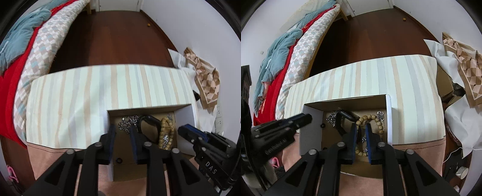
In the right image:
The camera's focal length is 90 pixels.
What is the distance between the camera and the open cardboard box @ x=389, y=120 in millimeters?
Roughly 112 mm from the viewpoint.

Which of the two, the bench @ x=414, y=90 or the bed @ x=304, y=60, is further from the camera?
the bed

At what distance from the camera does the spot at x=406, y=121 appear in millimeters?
Estimated at 167 mm.

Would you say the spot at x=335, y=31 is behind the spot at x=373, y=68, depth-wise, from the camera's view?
Yes.

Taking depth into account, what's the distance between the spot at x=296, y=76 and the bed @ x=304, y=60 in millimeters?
Around 112 mm.

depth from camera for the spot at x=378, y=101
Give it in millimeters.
Somewhere near 150 mm.

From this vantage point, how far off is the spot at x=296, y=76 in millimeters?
The spot at x=296, y=76 sits about 400 mm away.

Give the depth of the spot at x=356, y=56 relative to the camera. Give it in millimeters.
It's about 889 mm away.

